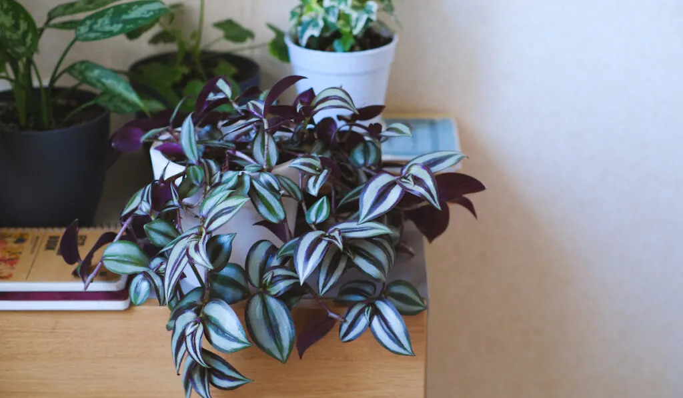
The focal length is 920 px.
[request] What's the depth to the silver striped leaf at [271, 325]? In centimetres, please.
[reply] 67.5
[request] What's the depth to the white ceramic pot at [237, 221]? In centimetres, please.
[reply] 72.1
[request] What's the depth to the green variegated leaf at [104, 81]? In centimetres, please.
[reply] 78.7
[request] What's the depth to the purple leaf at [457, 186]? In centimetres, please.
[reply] 75.1
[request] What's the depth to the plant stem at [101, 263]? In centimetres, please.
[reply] 71.3
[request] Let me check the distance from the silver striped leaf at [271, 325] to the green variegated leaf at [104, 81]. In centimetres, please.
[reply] 27.0
